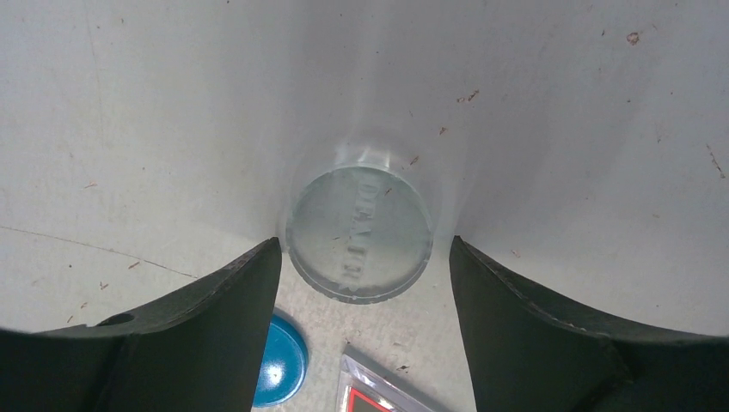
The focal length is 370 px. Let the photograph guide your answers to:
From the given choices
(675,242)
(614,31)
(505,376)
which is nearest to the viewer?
(505,376)

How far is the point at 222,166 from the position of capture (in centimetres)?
14.5

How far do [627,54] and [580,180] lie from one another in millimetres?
46

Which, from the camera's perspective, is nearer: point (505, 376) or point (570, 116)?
point (505, 376)

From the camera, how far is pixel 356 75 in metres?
0.133

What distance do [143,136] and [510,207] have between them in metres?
0.146

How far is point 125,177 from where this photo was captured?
0.148 meters

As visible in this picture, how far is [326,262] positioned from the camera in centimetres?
15.4

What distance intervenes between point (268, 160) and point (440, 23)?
80mm

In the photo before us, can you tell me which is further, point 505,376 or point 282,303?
point 282,303

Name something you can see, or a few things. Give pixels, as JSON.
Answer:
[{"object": "clear round dealer button", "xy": [358, 232]}]

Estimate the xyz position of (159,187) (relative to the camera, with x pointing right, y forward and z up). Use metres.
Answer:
(-0.084, 0.149, 0.008)

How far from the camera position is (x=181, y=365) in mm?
70

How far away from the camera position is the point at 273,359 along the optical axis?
0.167 m

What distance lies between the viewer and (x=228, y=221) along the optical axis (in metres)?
0.152

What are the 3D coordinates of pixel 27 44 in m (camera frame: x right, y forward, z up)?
(-0.125, 0.135, 0.060)

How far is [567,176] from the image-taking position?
14.0cm

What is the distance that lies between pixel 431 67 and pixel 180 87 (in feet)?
0.303
